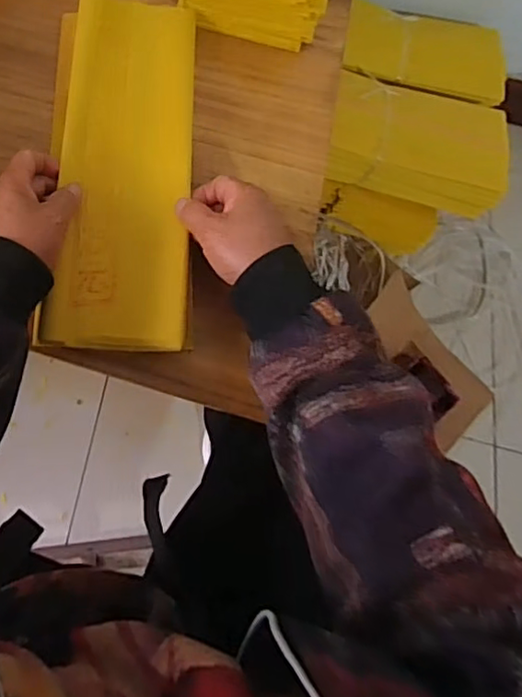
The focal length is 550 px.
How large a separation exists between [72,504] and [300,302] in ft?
2.01

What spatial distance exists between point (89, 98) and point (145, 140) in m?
0.06

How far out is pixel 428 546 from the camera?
34.9 cm

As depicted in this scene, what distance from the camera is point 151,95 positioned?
1.403ft

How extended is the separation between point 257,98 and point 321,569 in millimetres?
370

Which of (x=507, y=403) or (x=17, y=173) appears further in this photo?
(x=507, y=403)

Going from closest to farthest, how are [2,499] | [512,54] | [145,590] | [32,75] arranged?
[145,590] < [32,75] < [2,499] < [512,54]

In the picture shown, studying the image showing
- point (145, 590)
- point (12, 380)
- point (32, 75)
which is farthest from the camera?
point (32, 75)

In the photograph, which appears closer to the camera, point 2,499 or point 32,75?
point 32,75

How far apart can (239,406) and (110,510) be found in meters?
0.49

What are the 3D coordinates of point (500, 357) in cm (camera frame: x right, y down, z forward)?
(36.3, -1.4, 105.2)

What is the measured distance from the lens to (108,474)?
0.87 metres

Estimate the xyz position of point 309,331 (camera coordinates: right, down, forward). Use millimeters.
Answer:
(25, -16, 363)

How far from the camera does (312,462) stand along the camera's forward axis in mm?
381

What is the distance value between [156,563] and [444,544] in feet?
0.86

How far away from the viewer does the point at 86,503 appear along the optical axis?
0.85 meters

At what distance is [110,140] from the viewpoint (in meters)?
0.41

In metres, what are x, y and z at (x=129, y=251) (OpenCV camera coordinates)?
(-0.100, -0.074, 0.412)

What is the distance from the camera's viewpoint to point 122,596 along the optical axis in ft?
1.29

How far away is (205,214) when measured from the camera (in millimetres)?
399

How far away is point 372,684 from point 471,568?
0.08 meters

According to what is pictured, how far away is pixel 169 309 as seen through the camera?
41.7 centimetres
